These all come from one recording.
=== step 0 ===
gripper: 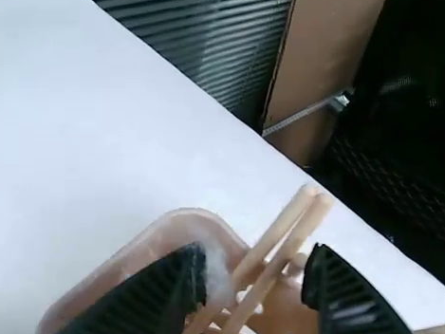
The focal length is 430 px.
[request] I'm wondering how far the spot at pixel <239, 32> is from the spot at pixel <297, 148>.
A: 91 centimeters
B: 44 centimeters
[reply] B
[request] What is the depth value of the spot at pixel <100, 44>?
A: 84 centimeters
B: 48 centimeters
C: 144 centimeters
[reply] B
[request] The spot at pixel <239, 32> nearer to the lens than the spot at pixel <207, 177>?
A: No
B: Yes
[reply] A
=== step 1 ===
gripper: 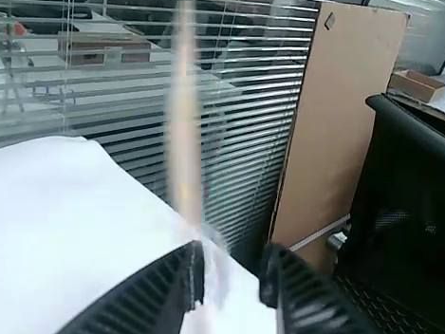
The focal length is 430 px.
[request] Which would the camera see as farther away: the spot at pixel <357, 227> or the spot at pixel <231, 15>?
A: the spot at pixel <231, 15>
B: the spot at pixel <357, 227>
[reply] A
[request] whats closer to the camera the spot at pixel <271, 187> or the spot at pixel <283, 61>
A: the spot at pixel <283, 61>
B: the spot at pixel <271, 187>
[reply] A
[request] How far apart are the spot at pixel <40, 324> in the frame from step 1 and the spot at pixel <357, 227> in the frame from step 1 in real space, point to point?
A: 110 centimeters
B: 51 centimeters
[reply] B
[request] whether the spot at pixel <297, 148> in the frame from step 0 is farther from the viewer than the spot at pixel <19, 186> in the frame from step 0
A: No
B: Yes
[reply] B
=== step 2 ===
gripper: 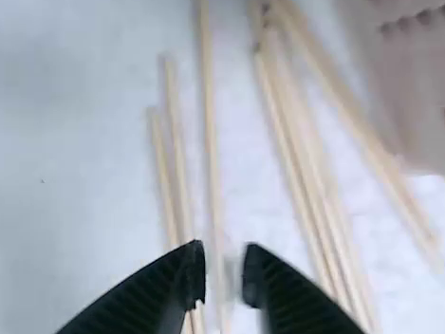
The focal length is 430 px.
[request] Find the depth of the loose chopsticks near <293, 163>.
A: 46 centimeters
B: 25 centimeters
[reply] B
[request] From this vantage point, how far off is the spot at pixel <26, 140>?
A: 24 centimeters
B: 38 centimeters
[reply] A
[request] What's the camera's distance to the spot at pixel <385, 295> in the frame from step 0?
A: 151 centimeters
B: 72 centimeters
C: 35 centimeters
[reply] C
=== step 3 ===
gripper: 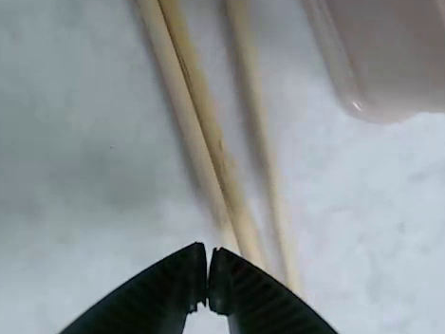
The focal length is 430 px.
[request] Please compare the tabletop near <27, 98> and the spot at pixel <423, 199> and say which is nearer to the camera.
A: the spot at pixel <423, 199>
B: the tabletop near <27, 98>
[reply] B
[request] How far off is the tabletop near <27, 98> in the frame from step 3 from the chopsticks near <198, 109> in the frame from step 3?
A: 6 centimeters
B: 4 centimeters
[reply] A
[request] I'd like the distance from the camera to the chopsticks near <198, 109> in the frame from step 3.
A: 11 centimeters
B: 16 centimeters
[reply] B
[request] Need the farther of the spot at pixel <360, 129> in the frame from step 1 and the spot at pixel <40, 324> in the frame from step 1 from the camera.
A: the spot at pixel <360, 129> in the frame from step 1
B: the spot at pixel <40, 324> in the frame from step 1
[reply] A
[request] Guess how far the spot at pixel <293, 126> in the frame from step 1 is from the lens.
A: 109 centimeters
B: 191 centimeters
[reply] A
